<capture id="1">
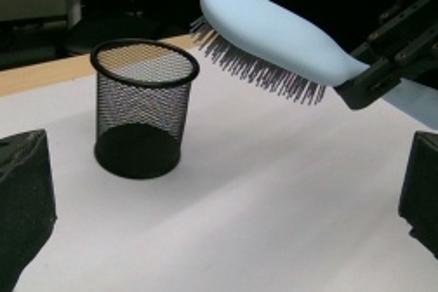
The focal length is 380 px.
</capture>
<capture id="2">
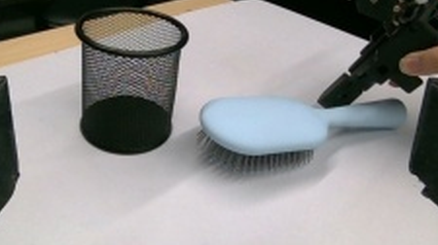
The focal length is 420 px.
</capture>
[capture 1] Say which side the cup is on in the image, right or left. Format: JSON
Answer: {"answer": "left"}
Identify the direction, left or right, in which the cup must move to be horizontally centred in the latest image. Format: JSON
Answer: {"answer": "right"}
